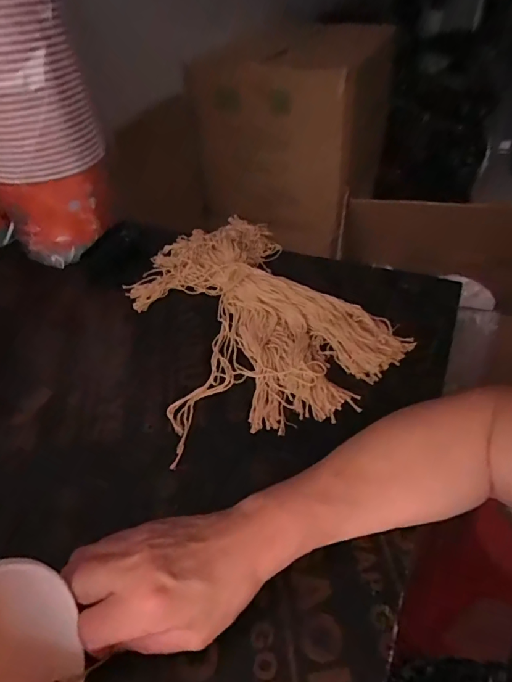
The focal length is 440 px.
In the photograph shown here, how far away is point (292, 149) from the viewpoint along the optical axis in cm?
125.6

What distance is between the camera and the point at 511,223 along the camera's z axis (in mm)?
1227

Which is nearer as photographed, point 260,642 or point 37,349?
point 260,642

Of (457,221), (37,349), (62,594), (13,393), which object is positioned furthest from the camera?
(457,221)

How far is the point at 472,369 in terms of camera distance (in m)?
0.767

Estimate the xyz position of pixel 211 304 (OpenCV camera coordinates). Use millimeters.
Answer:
(-57, -48, 578)

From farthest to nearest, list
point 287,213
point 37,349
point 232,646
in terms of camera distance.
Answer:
1. point 287,213
2. point 37,349
3. point 232,646

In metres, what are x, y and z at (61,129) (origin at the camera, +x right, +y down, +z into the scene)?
(-0.237, -0.259, 0.542)

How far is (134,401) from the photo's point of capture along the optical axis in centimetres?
45.3

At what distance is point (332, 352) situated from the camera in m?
0.485

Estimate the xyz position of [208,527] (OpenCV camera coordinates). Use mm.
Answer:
(-32, 125, 296)

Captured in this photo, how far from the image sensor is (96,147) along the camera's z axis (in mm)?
578

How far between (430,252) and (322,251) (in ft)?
1.927

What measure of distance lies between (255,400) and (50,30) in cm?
47.1

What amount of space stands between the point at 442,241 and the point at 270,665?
3.901 feet

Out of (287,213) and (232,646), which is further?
(287,213)

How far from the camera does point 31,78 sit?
1.662 feet

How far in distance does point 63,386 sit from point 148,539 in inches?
9.67

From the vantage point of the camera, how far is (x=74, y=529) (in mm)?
352

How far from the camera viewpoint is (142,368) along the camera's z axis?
0.490 metres

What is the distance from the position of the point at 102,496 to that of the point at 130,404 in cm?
10.2

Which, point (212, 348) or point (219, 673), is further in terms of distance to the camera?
point (212, 348)

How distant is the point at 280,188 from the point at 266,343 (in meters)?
1.132
